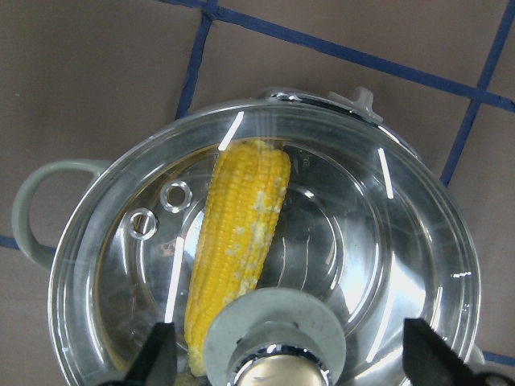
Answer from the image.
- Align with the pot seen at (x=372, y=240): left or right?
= right
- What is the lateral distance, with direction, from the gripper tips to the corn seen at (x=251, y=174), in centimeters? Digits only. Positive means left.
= +1.7
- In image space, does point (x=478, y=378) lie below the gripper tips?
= yes
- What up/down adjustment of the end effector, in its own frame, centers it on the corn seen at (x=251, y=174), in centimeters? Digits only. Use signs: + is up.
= +6.3
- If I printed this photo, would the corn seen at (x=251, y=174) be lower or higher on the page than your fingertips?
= higher
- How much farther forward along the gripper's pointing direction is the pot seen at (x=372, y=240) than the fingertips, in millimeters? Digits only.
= 129
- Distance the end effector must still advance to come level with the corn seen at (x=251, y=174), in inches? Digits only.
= 3.1
